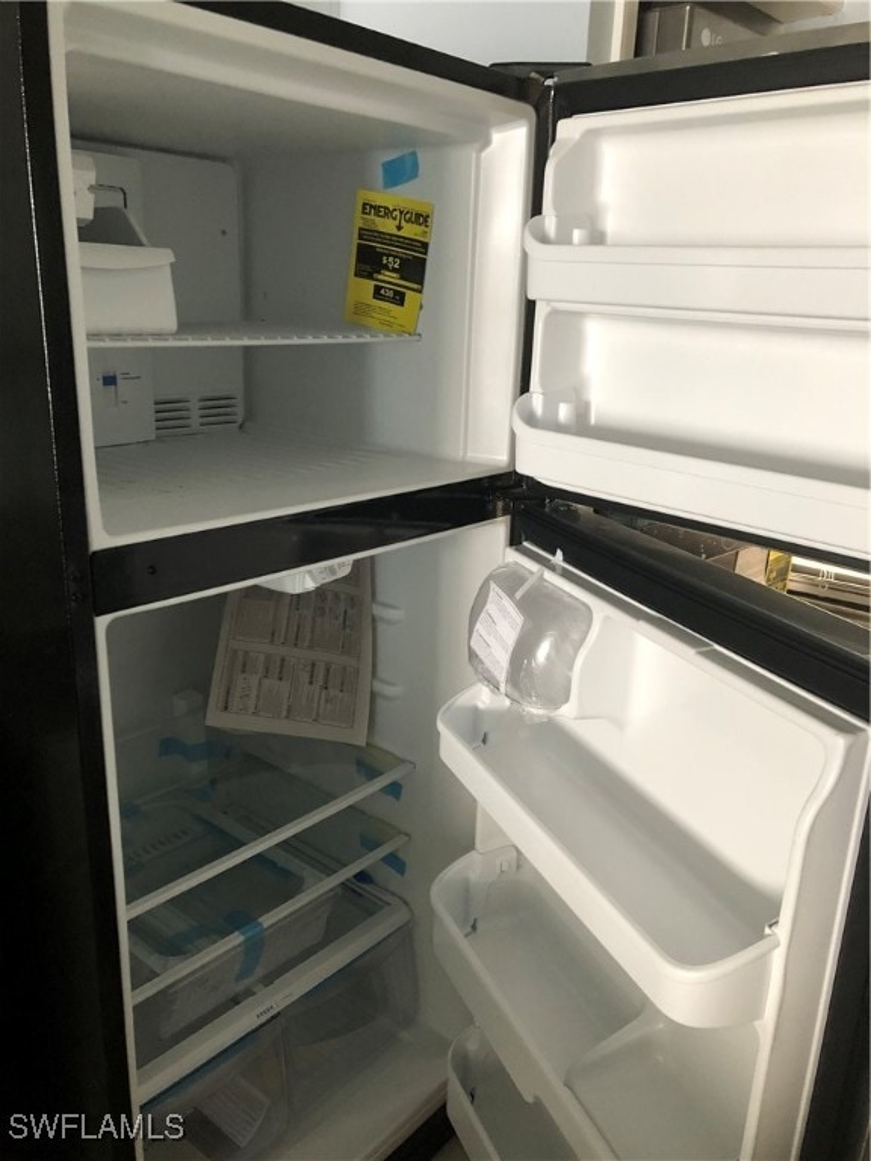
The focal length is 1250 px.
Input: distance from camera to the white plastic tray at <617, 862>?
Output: About 4.4 ft.
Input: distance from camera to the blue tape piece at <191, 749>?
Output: About 6.3 ft.
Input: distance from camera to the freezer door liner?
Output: About 3.9 ft.
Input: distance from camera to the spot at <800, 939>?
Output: About 3.8 ft.
